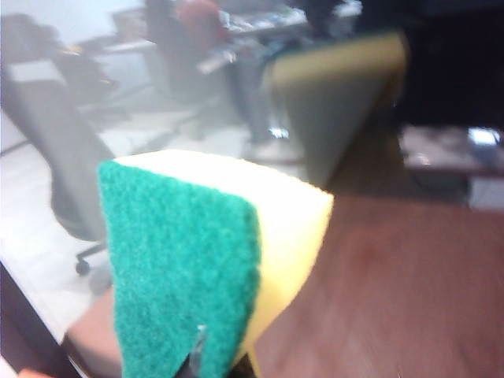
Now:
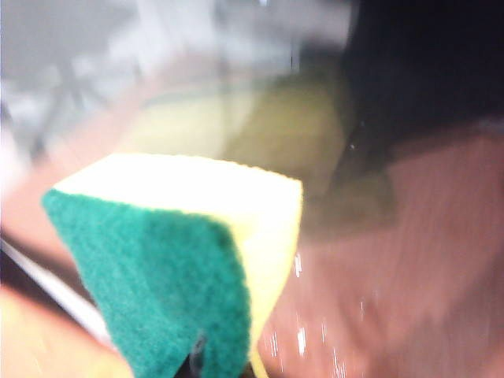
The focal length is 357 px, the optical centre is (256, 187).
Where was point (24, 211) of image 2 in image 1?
[98, 322]
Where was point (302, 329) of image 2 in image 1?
out of view
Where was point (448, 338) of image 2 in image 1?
out of view
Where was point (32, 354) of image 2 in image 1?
out of view
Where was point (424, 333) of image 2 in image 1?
out of view
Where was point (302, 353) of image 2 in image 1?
out of view
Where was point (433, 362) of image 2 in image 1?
out of view
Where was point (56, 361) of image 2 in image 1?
out of view
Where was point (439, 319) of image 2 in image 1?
out of view
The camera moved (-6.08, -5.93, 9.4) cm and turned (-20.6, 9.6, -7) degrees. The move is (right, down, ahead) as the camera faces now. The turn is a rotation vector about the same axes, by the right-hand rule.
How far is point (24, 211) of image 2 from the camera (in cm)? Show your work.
Same point in image 1: (98, 322)
Lens distortion: small
With the camera's turn undone = (98, 322) rotated by (20.6, -9.6, 7) degrees = (24, 169)
Shift in y = 169 − 211 = -42 px
Pixels from centre = 169 − 187 = -18 px
Depth = (focal length × move down − pixels from centre × move ahead) / shift = (357 × (-5.93) − (-18) × 9.4) / (-42) = (-2117.01 − (-169.2)) / (-42) = -1947.81 / (-42) = 46.4 cm
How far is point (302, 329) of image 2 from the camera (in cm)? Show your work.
Same point in image 1: out of view, so can't triangulate
Depth ≈ 37.1 cm
